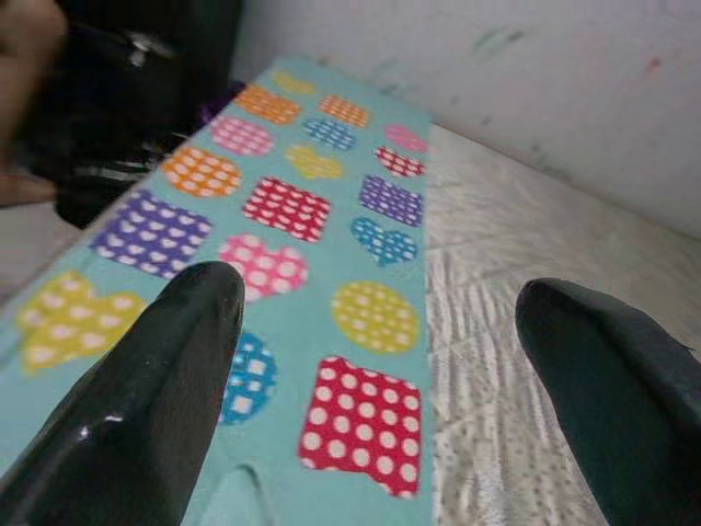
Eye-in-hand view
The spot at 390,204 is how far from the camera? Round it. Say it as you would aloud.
eighty-eight centimetres
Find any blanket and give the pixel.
330,209
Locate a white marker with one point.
no white marker in view
